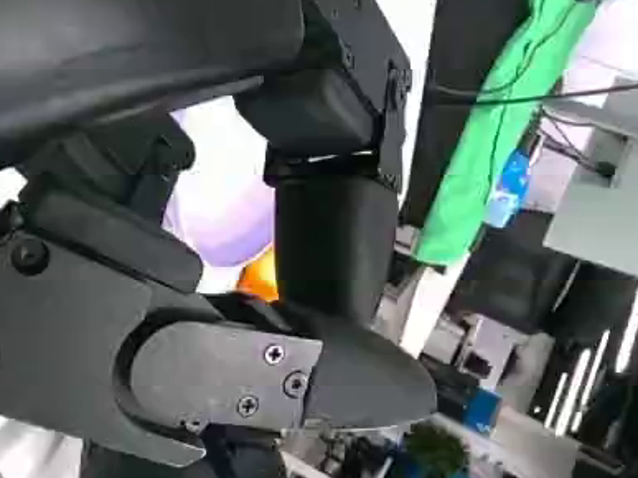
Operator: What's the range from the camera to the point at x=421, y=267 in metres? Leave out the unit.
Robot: 1.10
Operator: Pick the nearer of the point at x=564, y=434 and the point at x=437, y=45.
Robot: point at x=437, y=45
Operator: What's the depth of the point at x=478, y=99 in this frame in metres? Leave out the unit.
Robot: 0.72
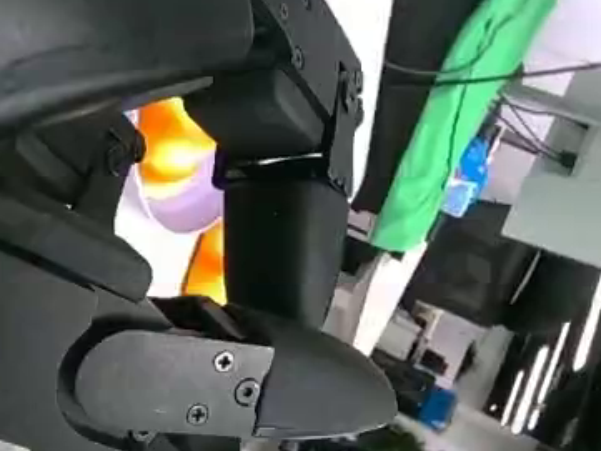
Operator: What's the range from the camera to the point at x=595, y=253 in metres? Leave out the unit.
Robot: 1.15
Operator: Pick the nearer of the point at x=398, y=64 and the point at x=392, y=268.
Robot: point at x=398, y=64
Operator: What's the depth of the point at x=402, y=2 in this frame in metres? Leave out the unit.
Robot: 0.68
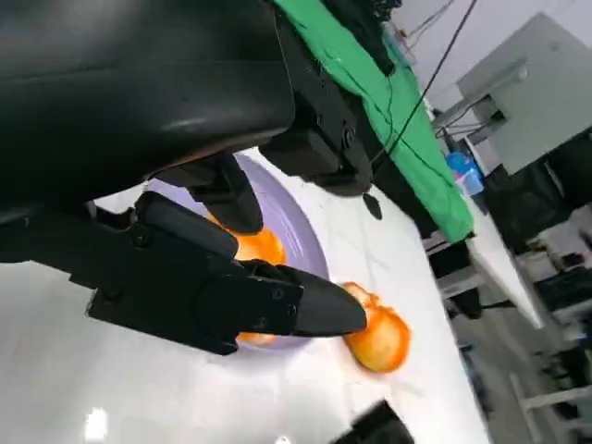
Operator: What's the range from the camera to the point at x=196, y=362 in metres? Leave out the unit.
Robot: 0.25
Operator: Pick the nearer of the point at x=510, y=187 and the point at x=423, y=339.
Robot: point at x=423, y=339
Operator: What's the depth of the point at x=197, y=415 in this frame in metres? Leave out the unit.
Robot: 0.23
